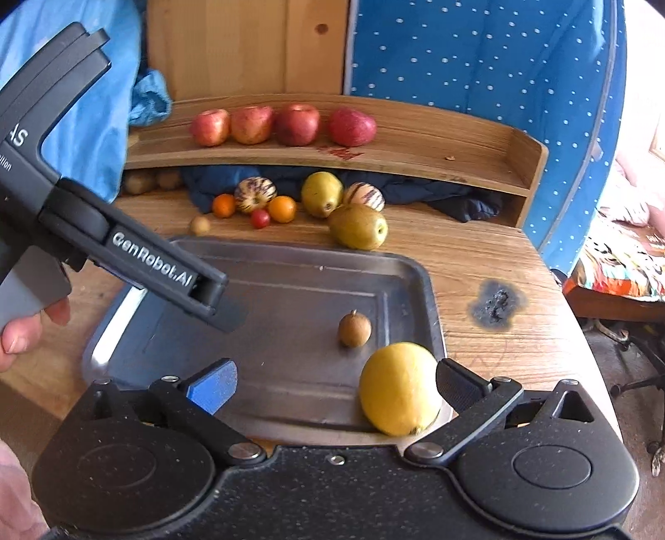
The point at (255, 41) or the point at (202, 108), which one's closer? The point at (255, 41) is closer.
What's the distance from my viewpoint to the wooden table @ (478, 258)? 353 millimeters or so.
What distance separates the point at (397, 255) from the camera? It's 323 millimeters away.
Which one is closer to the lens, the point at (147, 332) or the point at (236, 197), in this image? I'd say the point at (147, 332).
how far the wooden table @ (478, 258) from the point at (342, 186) Roughly 191 millimeters in a straight line.
